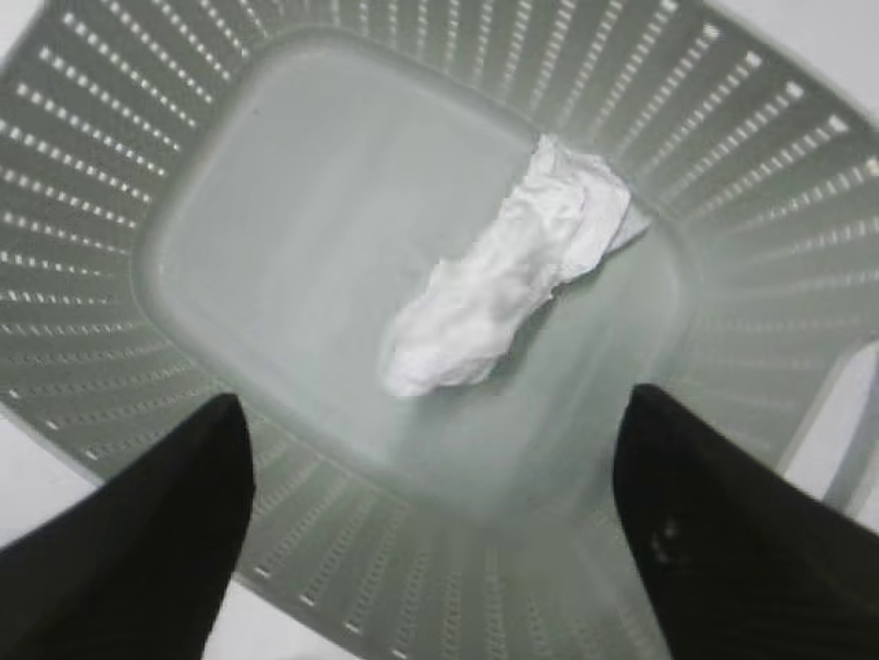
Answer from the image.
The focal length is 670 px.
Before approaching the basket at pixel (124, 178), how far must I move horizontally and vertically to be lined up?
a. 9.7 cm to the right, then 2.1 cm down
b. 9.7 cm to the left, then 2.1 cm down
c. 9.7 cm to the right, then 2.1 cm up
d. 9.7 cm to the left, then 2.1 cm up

d. 9.7 cm to the left, then 2.1 cm up

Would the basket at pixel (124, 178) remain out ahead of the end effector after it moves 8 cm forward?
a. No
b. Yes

b. Yes

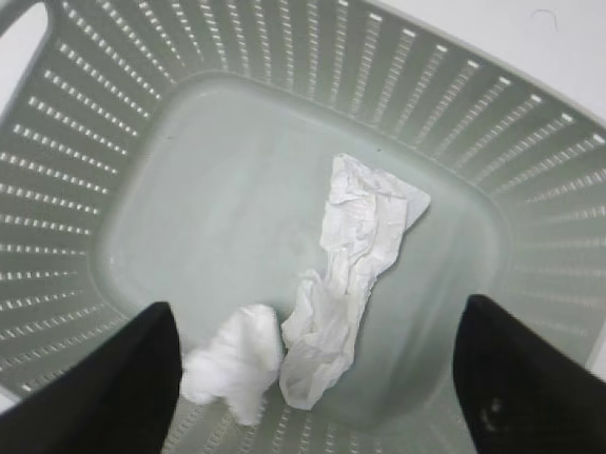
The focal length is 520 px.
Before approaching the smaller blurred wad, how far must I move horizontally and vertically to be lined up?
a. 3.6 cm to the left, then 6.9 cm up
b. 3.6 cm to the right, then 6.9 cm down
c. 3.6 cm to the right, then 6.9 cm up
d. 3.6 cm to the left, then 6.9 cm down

d. 3.6 cm to the left, then 6.9 cm down

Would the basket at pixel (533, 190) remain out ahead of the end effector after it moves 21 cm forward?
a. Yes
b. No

b. No

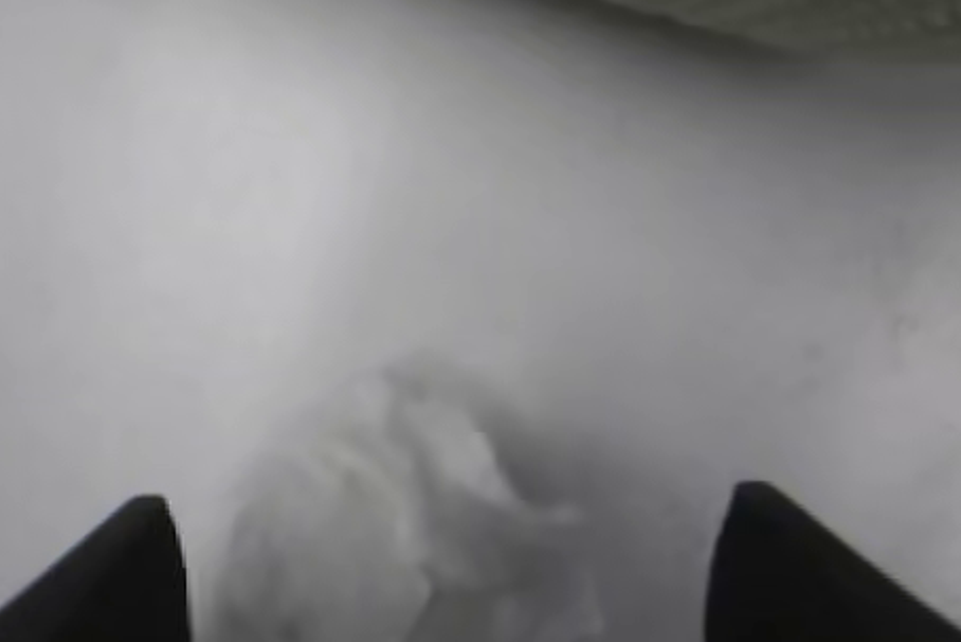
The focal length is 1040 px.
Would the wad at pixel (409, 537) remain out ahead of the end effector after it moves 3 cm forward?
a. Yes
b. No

a. Yes

